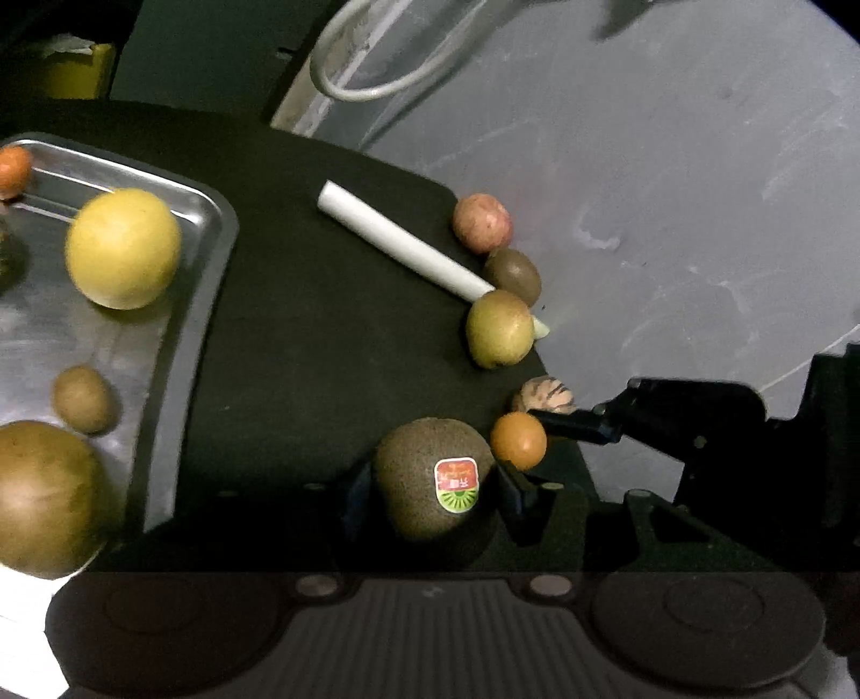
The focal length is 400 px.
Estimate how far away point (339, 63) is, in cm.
46.4
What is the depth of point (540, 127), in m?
0.378
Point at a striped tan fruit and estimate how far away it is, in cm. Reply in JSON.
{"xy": [544, 397], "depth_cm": 28.4}
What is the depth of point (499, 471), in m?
0.148
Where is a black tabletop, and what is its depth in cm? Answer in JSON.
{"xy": [323, 334], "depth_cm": 23.3}
